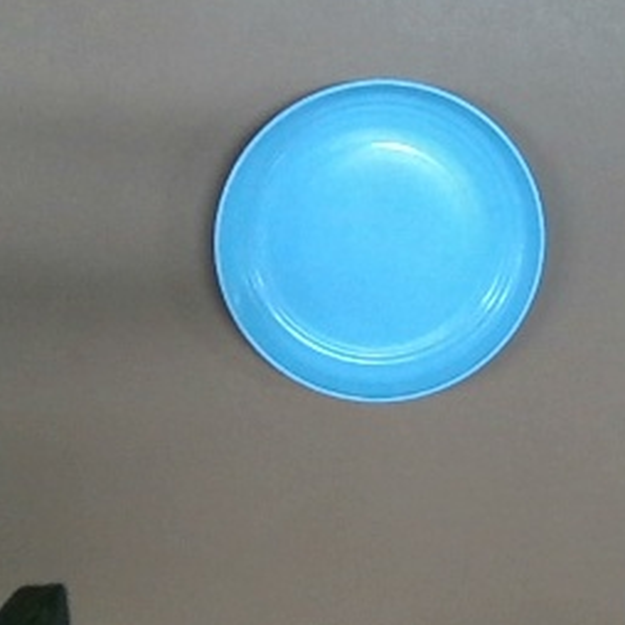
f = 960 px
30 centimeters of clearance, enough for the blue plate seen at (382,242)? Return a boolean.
true
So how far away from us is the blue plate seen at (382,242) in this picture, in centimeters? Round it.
59 centimeters
